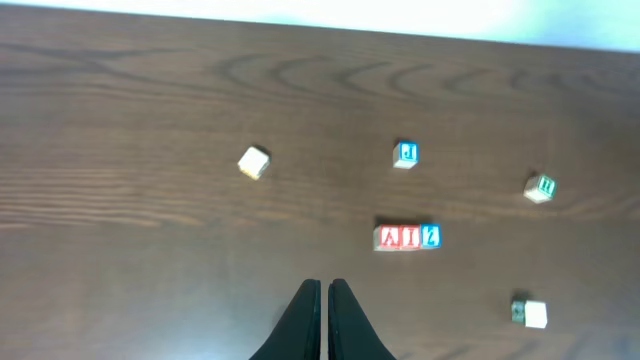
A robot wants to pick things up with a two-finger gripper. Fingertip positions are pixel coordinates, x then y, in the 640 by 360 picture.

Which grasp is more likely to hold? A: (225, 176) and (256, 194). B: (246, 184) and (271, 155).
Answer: B

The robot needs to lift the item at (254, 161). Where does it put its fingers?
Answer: [[239, 156], [269, 175]]

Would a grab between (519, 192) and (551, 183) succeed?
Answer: Yes

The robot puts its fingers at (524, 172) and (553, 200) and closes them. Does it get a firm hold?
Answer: Yes

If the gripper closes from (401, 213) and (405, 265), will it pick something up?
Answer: Yes

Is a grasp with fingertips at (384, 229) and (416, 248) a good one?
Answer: No

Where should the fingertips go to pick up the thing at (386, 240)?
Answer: [[403, 221], [406, 256]]

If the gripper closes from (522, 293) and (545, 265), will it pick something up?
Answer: No

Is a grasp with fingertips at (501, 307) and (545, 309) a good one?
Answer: Yes

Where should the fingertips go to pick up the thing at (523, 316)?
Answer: [[509, 325], [535, 297]]

